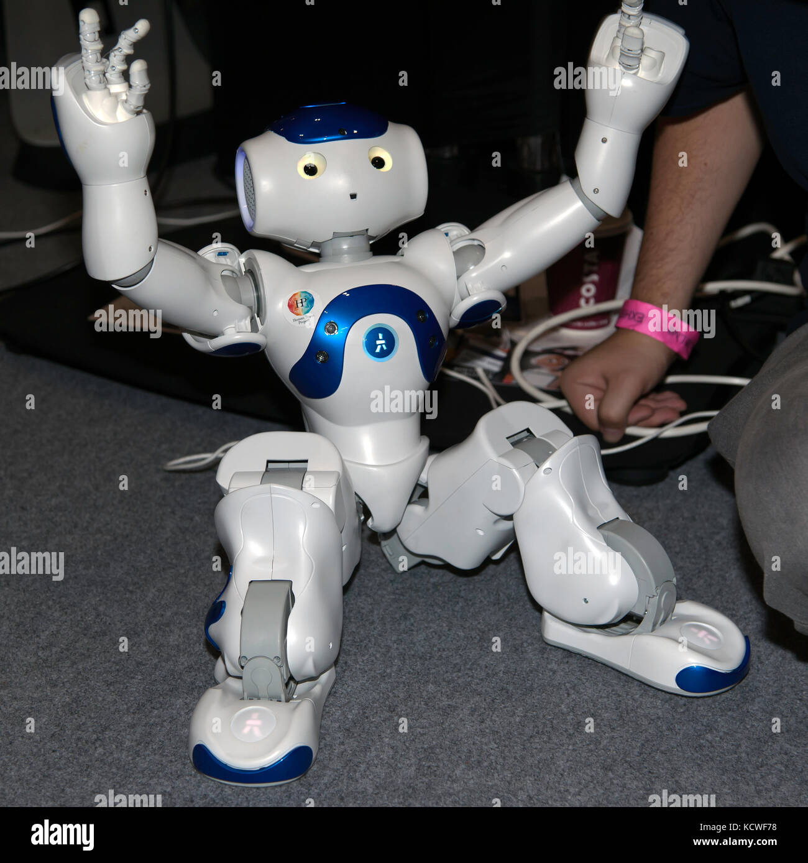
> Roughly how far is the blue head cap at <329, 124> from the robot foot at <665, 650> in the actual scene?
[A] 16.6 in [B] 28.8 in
[A] 16.6 in
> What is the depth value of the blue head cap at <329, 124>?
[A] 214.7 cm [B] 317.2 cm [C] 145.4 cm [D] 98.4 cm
[D] 98.4 cm
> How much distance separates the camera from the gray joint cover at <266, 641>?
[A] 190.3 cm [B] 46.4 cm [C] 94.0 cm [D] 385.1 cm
[C] 94.0 cm
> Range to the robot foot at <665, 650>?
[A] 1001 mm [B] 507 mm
[A] 1001 mm
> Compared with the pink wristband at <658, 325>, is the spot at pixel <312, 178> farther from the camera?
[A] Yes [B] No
[B] No
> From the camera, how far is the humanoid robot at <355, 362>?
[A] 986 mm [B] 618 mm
[A] 986 mm
